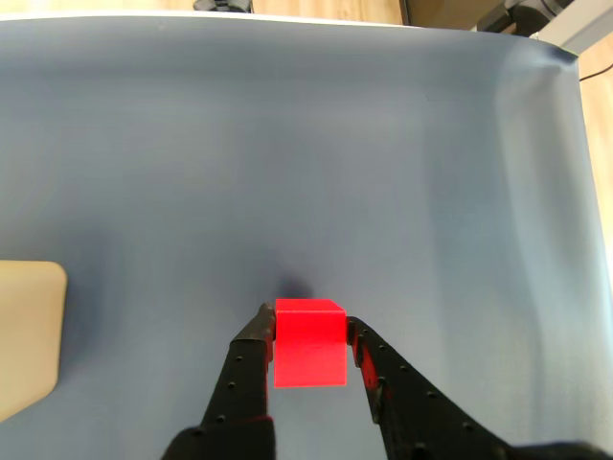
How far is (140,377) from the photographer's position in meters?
0.186

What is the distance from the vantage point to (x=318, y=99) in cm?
22.4

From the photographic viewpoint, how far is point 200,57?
0.202 meters

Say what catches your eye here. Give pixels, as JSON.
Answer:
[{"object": "matte red cube", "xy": [308, 343]}]

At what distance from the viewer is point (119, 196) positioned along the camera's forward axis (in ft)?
0.655

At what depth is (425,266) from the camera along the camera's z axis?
231mm

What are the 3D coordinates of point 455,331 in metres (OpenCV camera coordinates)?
(0.089, 0.064, 0.227)

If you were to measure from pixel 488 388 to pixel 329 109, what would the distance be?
184 mm

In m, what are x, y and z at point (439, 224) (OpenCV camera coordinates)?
(0.080, 0.004, 0.237)

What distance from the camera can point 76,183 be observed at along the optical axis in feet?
0.640

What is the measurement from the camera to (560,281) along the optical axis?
9.43 inches

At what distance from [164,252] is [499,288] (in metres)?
0.189

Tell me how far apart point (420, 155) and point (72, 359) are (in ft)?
0.700

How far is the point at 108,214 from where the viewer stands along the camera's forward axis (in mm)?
197

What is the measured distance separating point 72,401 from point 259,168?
0.500ft
